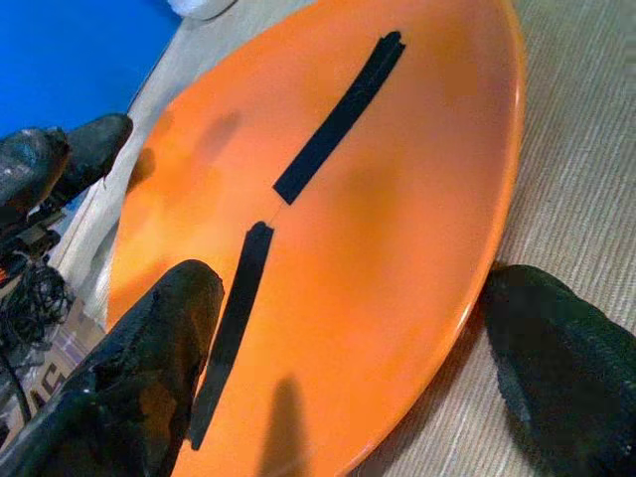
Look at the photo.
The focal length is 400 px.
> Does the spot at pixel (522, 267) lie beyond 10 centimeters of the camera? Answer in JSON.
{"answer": false}
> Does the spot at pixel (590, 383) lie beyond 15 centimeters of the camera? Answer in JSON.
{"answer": false}
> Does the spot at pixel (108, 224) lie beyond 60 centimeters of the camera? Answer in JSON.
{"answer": false}
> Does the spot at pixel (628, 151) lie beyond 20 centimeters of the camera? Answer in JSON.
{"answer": false}
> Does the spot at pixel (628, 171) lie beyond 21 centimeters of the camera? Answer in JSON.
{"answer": false}
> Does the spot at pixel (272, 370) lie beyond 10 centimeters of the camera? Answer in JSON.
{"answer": true}
